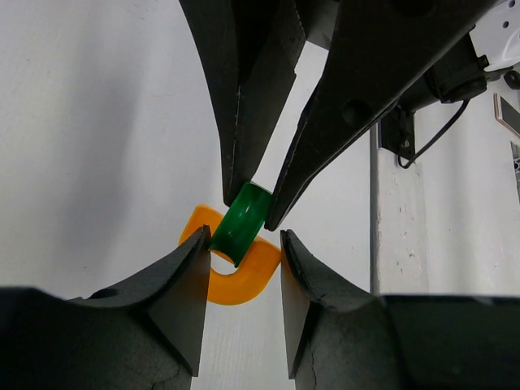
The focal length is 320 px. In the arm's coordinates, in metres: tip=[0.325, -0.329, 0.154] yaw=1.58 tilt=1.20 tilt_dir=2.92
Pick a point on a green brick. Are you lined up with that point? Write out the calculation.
Green brick: pixel (240, 227)
Where the gripper would land, going straight down: (246, 234)
Offset right in the image: about -0.011 m
Offset up in the image: about 0.000 m
Image right, in the arm's axes = (cos(yaw), sin(yaw)) = (cos(1.58), sin(1.58)) = (-0.009, 1.000)
Image up, in the arm's axes = (-sin(yaw), cos(yaw)) = (-1.000, -0.009)
Move = offset right * image right + offset up * image up = -0.011 * (-0.009, 1.000) + 0.000 * (-1.000, -0.009) = (0.000, -0.011) m
Target = tip + move = (0.325, -0.329) + (0.000, -0.011) = (0.325, -0.340) m
Length of the move = sqrt(0.000^2 + (-0.011)^2) = 0.011 m
Lined up (within 0.02 m)? 0.011 < 0.02, so yes
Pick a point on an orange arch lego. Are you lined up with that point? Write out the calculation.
Orange arch lego: pixel (240, 289)
Where the gripper would land, going straight down: (246, 234)
Offset right in the image: about 0.001 m
Offset up in the image: about -0.025 m
Image right, in the arm's axes = (cos(yaw), sin(yaw)) = (cos(1.58), sin(1.58)) = (-0.009, 1.000)
Image up, in the arm's axes = (-sin(yaw), cos(yaw)) = (-1.000, -0.009)
Move = offset right * image right + offset up * image up = 0.001 * (-0.009, 1.000) + (-0.025) * (-1.000, -0.009) = (0.025, 0.001) m
Target = tip + move = (0.325, -0.329) + (0.025, 0.001) = (0.350, -0.328) m
Length of the move = sqrt(0.025^2 + 0.001^2) = 0.025 m
Lined up (within 0.02 m)? 0.025 >= 0.02, so no
